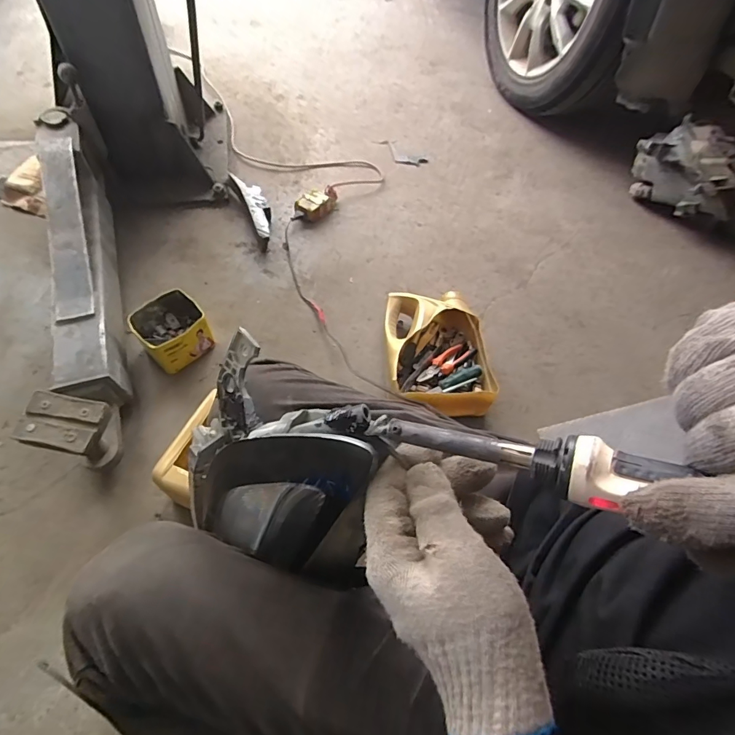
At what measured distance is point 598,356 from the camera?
1.027 metres

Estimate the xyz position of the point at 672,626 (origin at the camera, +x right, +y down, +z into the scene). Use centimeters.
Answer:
(17.7, 15.1, 24.9)

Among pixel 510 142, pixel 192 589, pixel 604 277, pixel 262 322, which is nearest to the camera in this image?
pixel 192 589

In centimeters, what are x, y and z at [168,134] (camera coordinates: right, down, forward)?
(-52.0, -60.0, 112.5)

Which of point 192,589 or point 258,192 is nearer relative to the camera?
point 192,589

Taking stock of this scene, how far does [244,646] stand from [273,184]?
4.184ft

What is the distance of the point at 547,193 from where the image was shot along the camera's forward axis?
1.377 m

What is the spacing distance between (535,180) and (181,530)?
1.454 meters

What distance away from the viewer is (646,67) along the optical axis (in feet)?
4.202

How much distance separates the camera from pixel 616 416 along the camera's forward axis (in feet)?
3.069

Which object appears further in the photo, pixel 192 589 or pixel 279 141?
pixel 279 141

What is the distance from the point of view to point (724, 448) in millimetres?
157

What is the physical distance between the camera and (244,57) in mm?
1747

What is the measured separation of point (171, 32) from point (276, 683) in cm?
238.7

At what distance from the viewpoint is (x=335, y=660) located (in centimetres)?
28.7

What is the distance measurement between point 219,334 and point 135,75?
26.02 inches

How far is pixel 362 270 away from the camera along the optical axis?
1113 mm

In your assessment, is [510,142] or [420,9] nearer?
[510,142]

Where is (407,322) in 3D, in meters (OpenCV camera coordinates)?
(0.092, -0.101, 1.018)

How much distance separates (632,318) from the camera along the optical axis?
1111mm

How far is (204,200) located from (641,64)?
1.276m

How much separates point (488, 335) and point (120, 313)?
2.711 ft

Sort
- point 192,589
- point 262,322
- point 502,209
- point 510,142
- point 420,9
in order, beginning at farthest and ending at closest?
point 420,9
point 510,142
point 502,209
point 262,322
point 192,589
